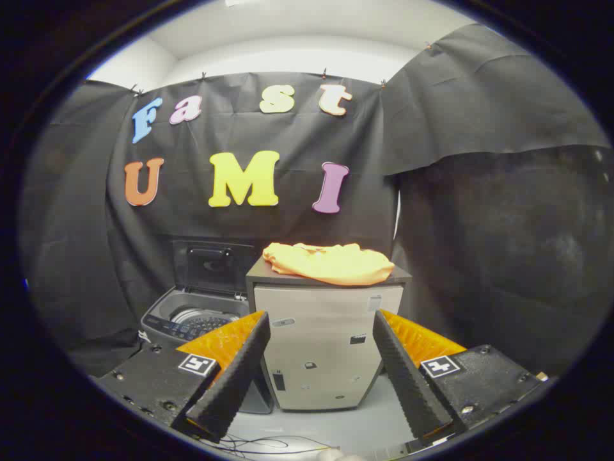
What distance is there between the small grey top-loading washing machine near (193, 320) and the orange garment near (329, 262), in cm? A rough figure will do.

60cm.

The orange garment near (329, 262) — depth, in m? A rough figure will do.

0.49m.

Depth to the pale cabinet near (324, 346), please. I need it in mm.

456mm.

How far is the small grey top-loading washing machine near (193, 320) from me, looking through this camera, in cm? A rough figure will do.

63cm.

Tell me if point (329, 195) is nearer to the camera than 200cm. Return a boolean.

True

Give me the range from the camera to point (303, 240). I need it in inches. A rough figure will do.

41in.

